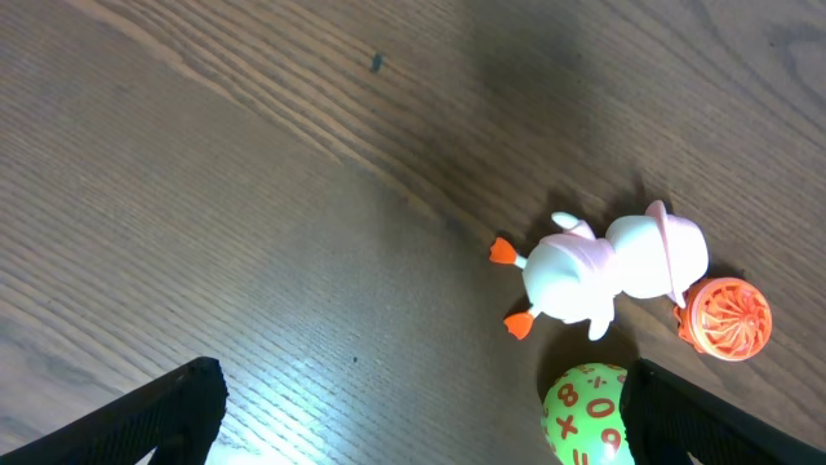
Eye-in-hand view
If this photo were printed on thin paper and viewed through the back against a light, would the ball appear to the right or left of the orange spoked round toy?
Right

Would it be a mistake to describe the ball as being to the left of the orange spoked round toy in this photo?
No

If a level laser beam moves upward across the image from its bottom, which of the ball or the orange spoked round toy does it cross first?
The ball

